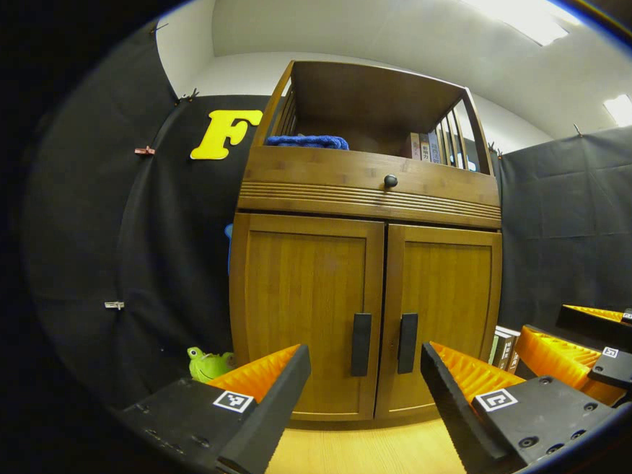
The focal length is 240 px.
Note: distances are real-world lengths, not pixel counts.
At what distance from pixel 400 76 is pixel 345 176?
1.675ft

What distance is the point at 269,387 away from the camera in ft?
0.277

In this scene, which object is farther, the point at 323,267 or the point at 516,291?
the point at 516,291

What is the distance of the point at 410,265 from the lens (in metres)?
0.393

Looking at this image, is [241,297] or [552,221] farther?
[552,221]

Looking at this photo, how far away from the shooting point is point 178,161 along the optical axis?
830 mm

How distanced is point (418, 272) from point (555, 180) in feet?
3.622

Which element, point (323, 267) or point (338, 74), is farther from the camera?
point (338, 74)

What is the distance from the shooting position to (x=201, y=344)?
762 mm

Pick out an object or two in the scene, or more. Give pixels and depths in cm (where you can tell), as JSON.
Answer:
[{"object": "wooden floor", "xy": [365, 459]}, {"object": "shoe cabinet", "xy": [369, 264], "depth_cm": 39.1}, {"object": "green frog toy", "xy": [208, 363], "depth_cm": 44.4}]

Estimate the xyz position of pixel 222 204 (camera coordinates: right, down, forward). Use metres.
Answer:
(-0.362, -0.137, 0.828)

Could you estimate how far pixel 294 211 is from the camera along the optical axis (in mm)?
410

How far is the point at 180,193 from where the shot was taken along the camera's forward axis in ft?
2.684

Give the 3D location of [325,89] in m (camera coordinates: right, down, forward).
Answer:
(0.002, -0.576, 0.646)

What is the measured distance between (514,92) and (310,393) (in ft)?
9.381

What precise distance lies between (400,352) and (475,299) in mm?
206

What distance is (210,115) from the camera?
2.887ft

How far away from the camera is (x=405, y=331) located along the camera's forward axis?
359mm
